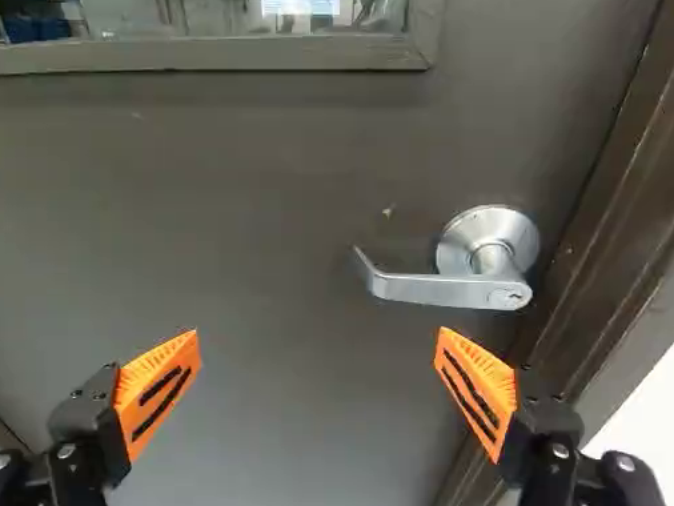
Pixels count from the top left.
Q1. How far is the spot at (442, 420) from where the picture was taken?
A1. Around 0.430 meters.

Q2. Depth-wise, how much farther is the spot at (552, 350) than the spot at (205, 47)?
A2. Around 0.052 meters.

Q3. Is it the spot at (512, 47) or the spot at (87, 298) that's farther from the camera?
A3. The spot at (87, 298).

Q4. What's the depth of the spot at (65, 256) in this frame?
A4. Around 0.351 meters.

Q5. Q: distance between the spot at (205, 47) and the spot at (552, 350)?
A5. Around 0.393 meters.

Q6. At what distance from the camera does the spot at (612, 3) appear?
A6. Around 0.209 meters.

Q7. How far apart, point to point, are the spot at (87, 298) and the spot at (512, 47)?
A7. Around 0.506 meters.

